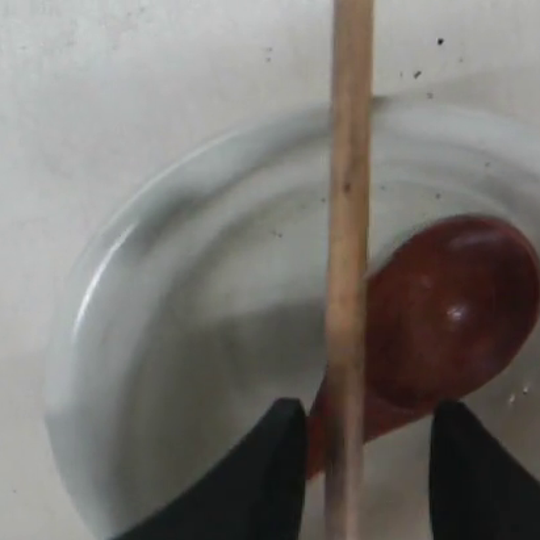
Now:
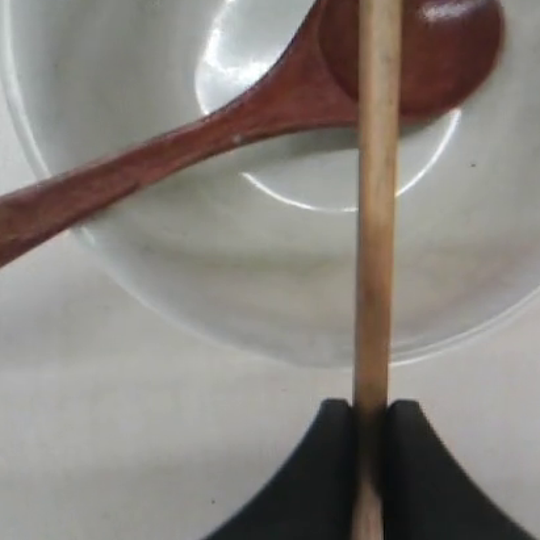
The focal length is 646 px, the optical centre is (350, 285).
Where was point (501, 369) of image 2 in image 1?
out of view
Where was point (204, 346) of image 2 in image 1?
out of view
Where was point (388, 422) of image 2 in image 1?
on the gripper
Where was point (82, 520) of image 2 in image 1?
out of view
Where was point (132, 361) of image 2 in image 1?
out of view
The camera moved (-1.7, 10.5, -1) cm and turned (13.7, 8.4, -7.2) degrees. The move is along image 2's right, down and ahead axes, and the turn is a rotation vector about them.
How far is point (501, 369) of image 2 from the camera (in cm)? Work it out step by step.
Same point in image 1: out of view, so can't triangulate
Estimated depth ≈ 19.8 cm
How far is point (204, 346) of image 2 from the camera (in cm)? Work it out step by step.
Same point in image 1: out of view, so can't triangulate
Estimated depth ≈ 18.8 cm
